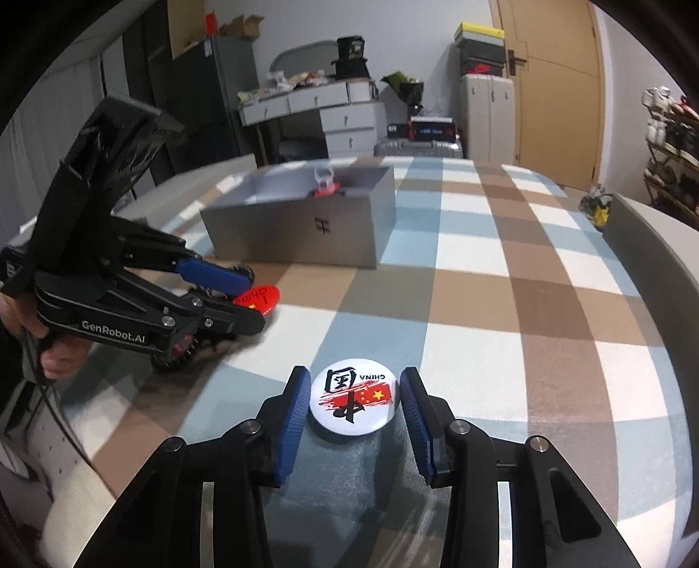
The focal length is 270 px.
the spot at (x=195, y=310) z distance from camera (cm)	13
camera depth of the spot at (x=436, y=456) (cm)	6
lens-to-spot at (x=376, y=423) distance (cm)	11
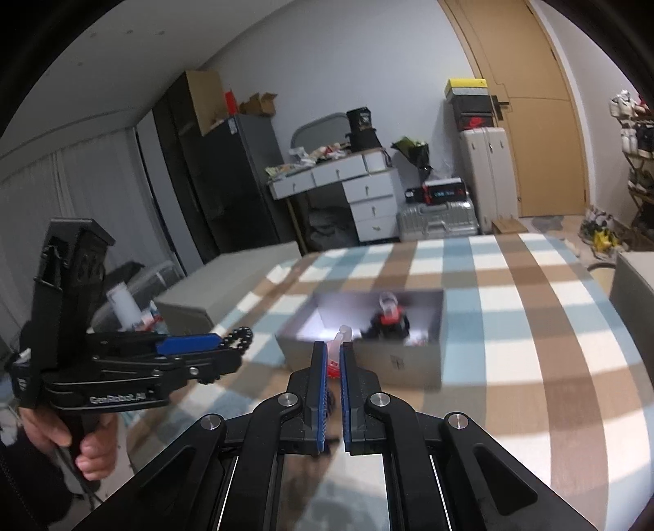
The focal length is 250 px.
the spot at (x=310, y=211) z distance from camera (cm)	216
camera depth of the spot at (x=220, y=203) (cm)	218
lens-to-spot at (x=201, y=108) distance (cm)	180
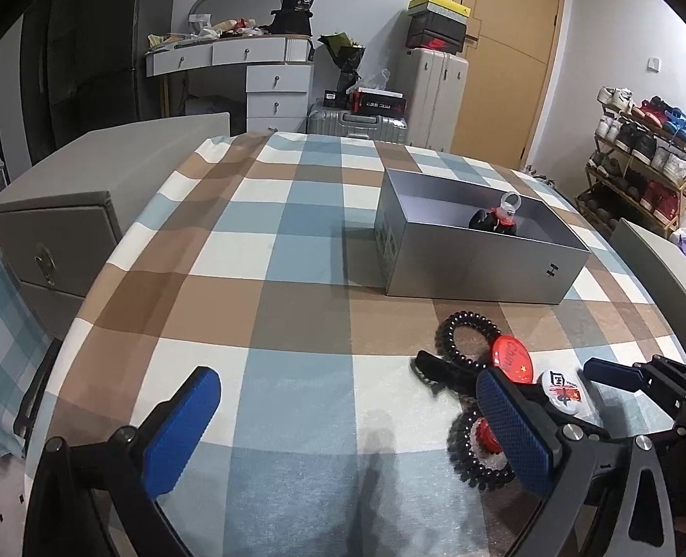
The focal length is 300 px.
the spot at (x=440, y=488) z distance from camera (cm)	12
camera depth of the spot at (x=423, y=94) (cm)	134
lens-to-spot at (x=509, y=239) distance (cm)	19
